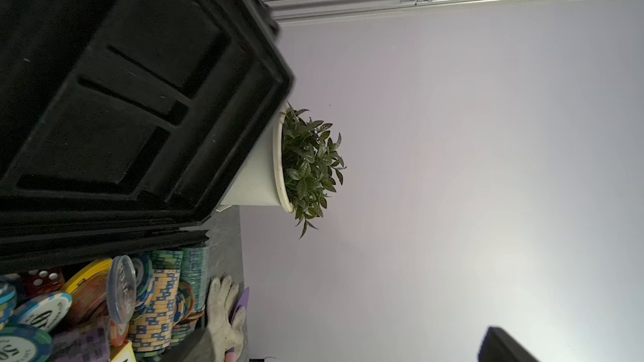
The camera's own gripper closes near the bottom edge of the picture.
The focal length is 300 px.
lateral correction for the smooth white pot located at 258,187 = left
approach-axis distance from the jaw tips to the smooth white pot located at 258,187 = 31cm
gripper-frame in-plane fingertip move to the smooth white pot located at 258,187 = 12cm to the left, then 12cm down
